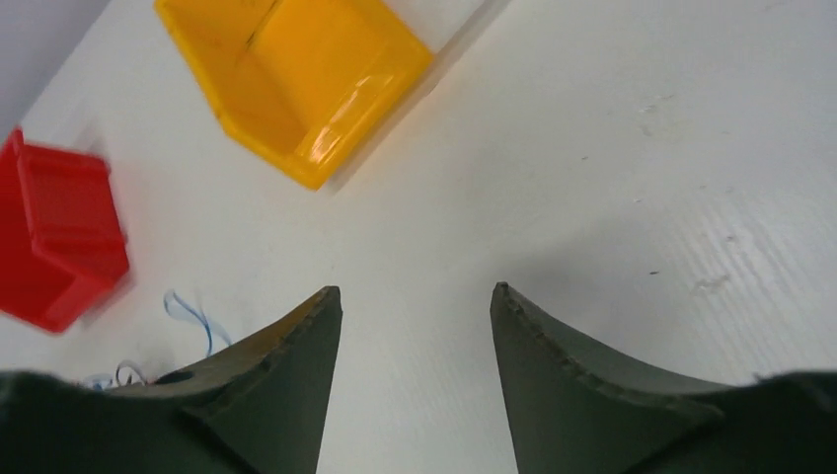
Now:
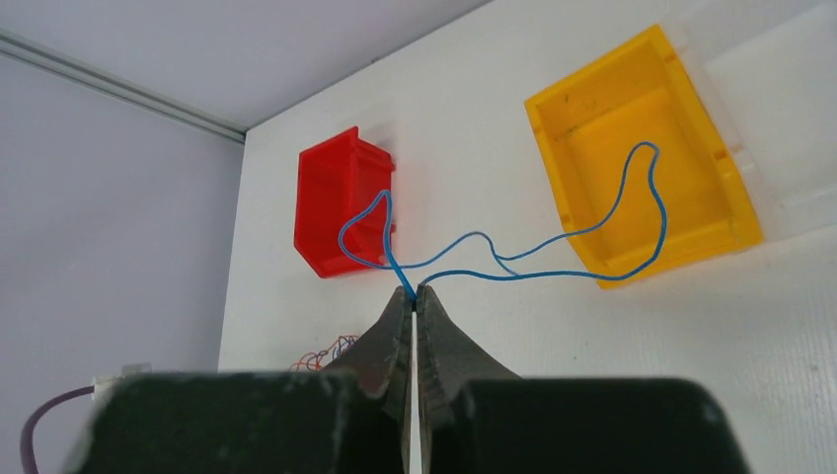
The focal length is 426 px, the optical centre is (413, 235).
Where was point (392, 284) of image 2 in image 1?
[139, 305]
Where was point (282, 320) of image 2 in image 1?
hidden
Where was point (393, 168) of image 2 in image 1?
[107, 170]
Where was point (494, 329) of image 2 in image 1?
[248, 300]
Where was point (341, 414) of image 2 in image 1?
on the gripper
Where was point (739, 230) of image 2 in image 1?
[399, 50]
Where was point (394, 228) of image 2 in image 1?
[127, 238]
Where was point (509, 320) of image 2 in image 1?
[259, 282]
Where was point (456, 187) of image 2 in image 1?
[171, 160]
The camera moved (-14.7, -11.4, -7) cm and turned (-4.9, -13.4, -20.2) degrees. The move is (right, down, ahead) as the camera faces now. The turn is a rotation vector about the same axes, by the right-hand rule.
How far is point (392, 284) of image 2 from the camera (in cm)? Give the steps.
Same point in image 1: (139, 305)
Lens distortion: small
With the camera's turn undone = (139, 305) rotated by (4.9, 13.4, 20.2) degrees = (262, 192)
Parallax in x = 262 - 392 = -130 px
Pixels from centre = 262 - 413 = -151 px
Depth = (focal length * move right - pixels from centre * move ahead) / parallax = (426 * (-14.7) - (-151) * (-7)) / (-130) = (-6262.2 - 1057) / (-130) = -7319.2 / (-130) = 56.3 cm
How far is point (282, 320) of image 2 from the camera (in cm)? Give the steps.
Same point in image 1: hidden, so can't triangulate
Depth by eye ≈ 68.7 cm
